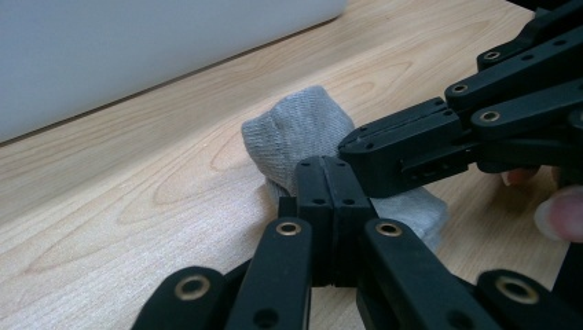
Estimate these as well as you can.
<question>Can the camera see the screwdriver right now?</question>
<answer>No.</answer>
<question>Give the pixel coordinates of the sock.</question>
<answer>(303, 135)</answer>
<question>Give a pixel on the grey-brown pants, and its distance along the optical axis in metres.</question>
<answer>I can't tell, because I don't see any grey-brown pants.</answer>
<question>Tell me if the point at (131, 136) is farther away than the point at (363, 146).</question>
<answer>Yes.</answer>
